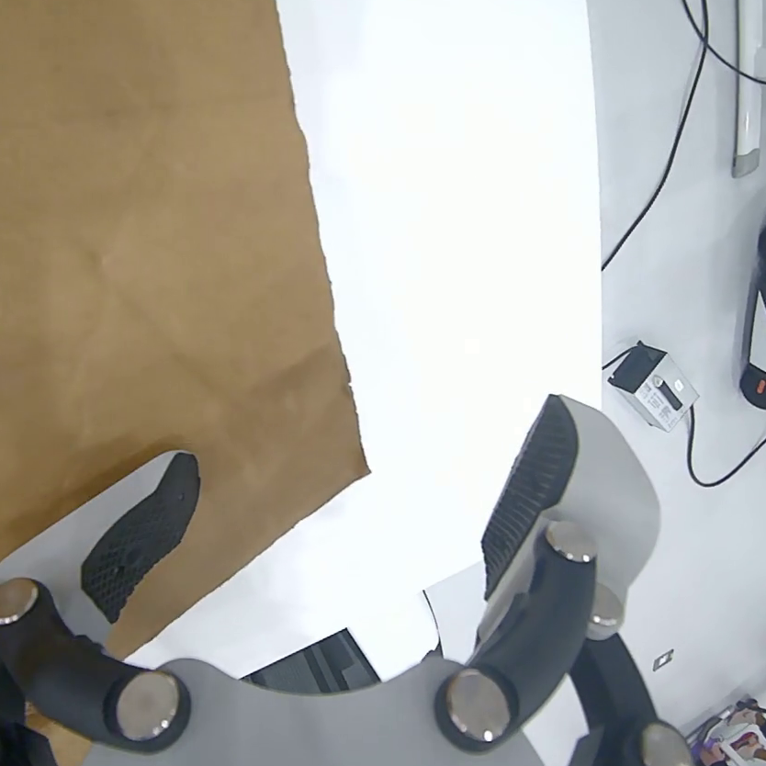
the small adapter breadth (cm) ... 14.7
the small adapter at (655, 385) distance from the white table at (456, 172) (cm) ... 105.5
proximity winner the white table vs the small adapter ... white table
length estimate for the small adapter (cm) ... 21.8
